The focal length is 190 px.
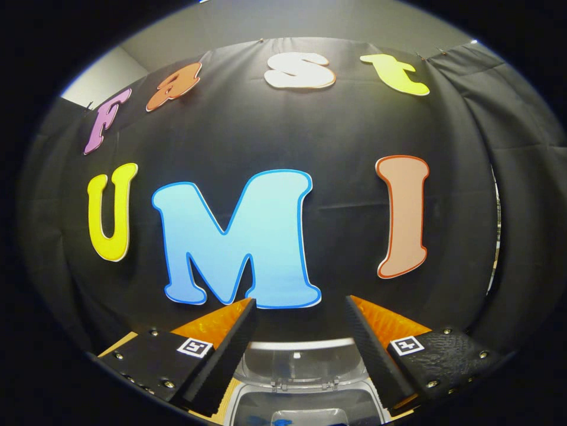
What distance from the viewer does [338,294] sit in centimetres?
34.7

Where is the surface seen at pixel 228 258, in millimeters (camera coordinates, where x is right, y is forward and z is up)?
(-107, 342, -97)

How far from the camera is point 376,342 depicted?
0.064 m

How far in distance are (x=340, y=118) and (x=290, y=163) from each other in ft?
0.565

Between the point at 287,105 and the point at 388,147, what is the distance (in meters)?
0.251

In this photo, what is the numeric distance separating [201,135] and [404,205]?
1.606ft

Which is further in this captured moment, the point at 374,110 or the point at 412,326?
the point at 374,110

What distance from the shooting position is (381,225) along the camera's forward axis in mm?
347

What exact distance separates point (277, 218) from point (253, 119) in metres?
0.255

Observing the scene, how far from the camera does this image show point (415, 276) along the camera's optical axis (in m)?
0.361

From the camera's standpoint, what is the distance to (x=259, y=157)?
0.359 m

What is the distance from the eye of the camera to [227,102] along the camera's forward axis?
37.7 cm

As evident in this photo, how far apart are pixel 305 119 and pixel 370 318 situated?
1.337 feet

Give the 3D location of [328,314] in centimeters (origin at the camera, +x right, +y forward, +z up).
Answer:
(9.4, 35.0, -25.2)

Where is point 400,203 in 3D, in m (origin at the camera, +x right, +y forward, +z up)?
(0.247, 0.346, 0.026)

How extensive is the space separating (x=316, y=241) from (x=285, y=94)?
391 mm

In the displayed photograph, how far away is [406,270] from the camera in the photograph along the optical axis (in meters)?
0.355

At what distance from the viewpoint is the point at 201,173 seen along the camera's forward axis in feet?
1.190

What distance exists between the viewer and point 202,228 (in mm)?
348

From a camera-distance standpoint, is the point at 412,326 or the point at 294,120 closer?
the point at 412,326
